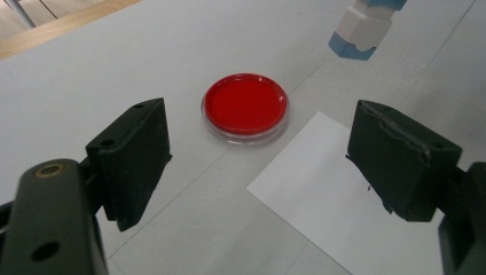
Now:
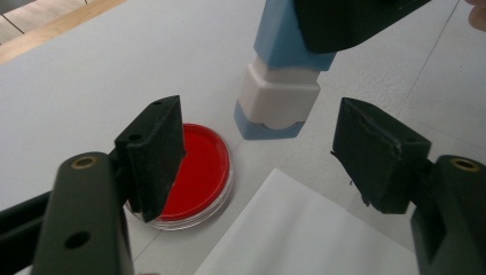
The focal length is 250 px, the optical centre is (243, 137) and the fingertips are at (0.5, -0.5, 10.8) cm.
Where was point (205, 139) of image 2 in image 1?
[264, 86]
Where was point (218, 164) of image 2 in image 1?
[276, 103]
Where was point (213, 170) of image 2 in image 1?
[272, 106]
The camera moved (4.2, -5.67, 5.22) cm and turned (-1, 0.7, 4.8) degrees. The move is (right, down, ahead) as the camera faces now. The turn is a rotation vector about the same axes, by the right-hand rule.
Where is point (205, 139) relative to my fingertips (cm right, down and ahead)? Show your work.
In image 1: (264, 86)
Lens distortion: small
Without the rotation = (264, 86) rotated by (1, -0.7, -4.8) degrees = (256, 80)
Parallax in y = 80 - 139 = -59 px
Pixels from centre = 80 - 137 = -57 px
Depth = (focal length * move down - pixels from centre * move ahead) / parallax = (250 * (-5.67) - (-57) * 5.22) / (-59) = (-1417.5 - (-297.54)) / (-59) = -1119.96 / (-59) = 19.0 cm
Right of the camera = (x - centre x) * depth / focal length = (205 - 243) * 19.0 / 250 = -2.9 cm
Down from the camera = (y - centre y) * depth / focal length = (139 - 137) * 19.0 / 250 = 0.2 cm
Offset = (right, down, depth) - fingertips = (-2.9, 0.2, 19.0) - (0.5, -0.5, 10.8) = (-3.4, 0.7, 8.2) cm
Would closing now pinch that exact spot? no
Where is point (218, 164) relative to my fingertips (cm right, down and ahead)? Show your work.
In image 1: (276, 103)
Lens distortion: small
Without the rotation = (276, 103) rotated by (1, -0.7, -4.8) degrees = (270, 96)
Parallax in y = 96 - 164 = -68 px
Pixels from centre = 96 - 137 = -41 px
Depth = (focal length * move down - pixels from centre * move ahead) / parallax = (250 * (-5.67) - (-41) * 5.22) / (-68) = (-1417.5 - (-214.02)) / (-68) = -1203.48 / (-68) = 17.7 cm
Right of the camera = (x - centre x) * depth / focal length = (218 - 243) * 17.7 / 250 = -1.8 cm
Down from the camera = (y - centre y) * depth / focal length = (164 - 137) * 17.7 / 250 = 1.9 cm
Offset = (right, down, depth) - fingertips = (-1.8, 1.9, 17.7) - (0.5, -0.5, 10.8) = (-2.3, 2.4, 6.9) cm
Would closing now pinch that exact spot? no
